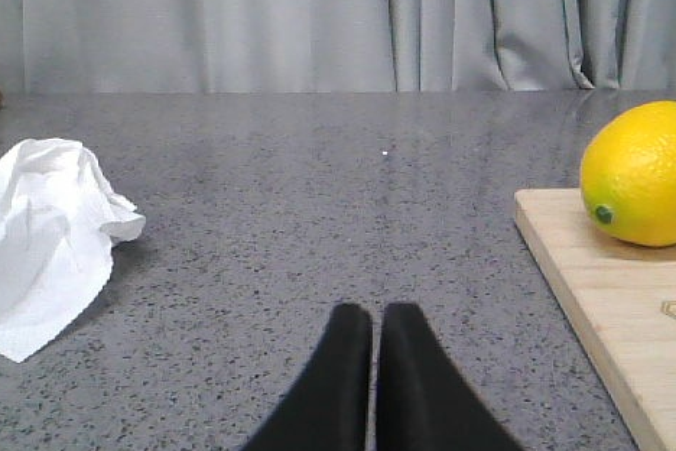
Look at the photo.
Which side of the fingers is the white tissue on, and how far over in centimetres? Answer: left 16.4
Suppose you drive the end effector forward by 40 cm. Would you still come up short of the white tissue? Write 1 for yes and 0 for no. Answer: 0
